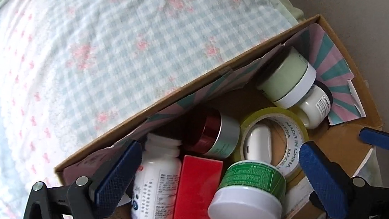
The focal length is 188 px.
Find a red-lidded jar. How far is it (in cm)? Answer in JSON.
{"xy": [215, 134], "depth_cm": 17.8}
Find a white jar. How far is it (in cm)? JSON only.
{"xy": [316, 106], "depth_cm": 20.3}
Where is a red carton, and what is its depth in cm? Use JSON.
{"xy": [195, 201], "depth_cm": 16.8}
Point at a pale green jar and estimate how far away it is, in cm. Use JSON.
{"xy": [288, 79], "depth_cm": 19.1}
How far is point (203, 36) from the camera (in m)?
0.256
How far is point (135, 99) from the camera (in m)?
0.220
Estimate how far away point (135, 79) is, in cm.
22.5
